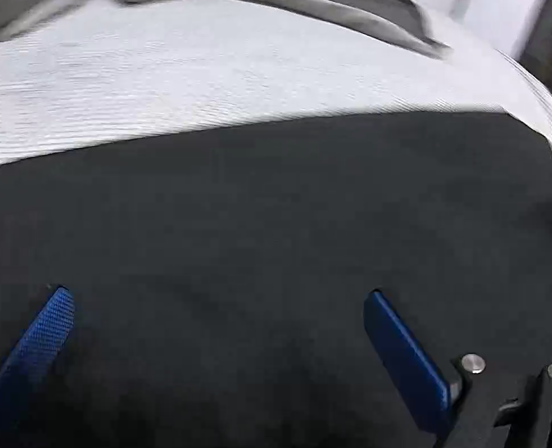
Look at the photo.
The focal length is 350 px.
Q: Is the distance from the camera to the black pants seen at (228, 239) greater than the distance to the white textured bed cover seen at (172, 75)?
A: No
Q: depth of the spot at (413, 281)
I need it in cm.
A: Looks like 21.0 centimeters.
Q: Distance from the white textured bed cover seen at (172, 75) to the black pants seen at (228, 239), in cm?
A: I get 22.3 centimeters.
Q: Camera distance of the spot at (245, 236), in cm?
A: Somewhere near 20.1 centimeters.
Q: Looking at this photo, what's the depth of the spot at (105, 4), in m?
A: It's about 0.410 meters away.
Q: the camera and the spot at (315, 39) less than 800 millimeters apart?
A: Yes
